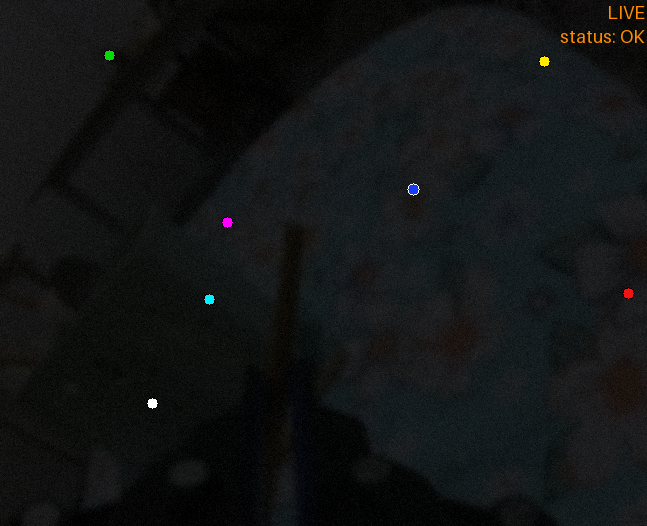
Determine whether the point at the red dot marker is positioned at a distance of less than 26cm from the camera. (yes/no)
yes
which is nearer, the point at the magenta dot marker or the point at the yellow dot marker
the point at the yellow dot marker
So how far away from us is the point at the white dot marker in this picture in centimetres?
30.1cm
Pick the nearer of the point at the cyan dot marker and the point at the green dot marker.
the point at the cyan dot marker
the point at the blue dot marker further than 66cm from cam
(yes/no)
no
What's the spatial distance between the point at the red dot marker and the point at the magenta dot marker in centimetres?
45.6cm
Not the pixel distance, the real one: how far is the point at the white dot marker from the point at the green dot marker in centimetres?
149.1cm
